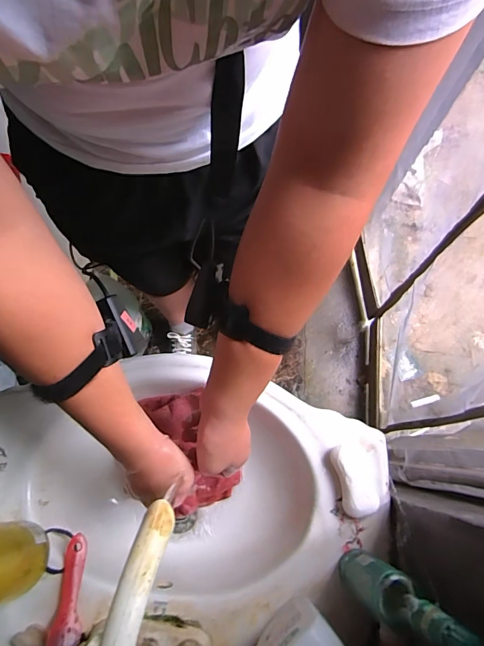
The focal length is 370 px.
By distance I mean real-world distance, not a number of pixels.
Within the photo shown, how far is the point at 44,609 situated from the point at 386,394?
103.9 centimetres

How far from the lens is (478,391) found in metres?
1.301

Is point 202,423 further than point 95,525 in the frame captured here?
No

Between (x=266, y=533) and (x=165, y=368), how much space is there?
280 mm

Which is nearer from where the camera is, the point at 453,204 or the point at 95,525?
the point at 95,525

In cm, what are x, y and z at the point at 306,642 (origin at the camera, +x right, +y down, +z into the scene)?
(6.2, 30.7, 35.9)

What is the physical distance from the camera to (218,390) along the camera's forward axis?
393mm

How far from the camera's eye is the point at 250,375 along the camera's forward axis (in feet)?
1.224

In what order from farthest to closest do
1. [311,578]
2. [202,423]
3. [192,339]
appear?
[192,339], [311,578], [202,423]

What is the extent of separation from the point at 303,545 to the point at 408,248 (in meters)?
1.305

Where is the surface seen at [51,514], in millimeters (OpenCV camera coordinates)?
(-263, 264, 516)

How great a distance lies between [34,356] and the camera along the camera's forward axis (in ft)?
0.990

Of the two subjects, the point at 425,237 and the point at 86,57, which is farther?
the point at 425,237

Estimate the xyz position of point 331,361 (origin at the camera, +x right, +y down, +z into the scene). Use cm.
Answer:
(31.2, 13.2, 129.4)

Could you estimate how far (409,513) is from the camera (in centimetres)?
45.0

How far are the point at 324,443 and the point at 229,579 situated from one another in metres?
0.237

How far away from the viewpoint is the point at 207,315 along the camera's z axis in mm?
374

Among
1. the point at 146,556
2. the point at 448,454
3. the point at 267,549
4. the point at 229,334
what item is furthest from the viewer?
the point at 448,454

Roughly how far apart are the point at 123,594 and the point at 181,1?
0.367 m

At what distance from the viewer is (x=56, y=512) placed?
521mm

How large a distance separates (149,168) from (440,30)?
339mm

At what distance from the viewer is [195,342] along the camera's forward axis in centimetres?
125.9

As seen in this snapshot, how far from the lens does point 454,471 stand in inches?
23.74
